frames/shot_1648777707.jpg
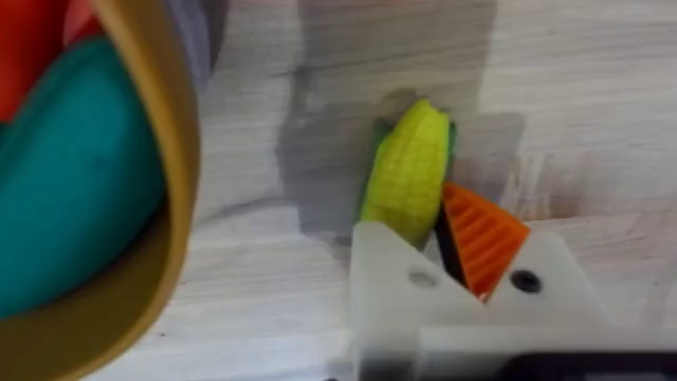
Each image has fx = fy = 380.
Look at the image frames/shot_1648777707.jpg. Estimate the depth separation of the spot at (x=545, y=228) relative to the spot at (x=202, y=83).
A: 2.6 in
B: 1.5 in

A

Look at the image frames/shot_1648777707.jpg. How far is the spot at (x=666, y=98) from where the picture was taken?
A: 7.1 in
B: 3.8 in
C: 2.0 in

A

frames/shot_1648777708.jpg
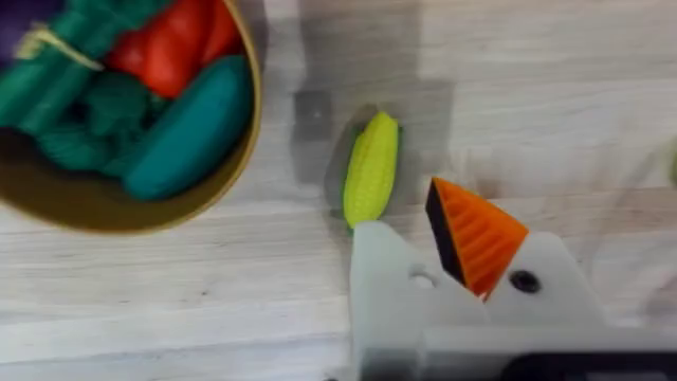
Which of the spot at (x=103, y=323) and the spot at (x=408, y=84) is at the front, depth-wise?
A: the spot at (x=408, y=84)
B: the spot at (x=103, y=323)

A

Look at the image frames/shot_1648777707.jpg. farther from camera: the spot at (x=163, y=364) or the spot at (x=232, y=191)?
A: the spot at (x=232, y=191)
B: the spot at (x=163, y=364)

B

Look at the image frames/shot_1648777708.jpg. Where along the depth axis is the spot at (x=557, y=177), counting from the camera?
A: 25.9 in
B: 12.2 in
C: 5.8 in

B

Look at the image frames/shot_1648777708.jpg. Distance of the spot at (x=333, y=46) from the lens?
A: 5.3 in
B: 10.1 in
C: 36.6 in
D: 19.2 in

B

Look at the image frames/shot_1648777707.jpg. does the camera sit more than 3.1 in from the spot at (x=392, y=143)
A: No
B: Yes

B

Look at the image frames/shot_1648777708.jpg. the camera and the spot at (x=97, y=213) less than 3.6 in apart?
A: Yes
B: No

B

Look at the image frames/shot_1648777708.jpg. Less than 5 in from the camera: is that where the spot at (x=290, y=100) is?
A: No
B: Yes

A

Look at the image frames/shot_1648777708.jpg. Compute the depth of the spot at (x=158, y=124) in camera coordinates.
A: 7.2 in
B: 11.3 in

A

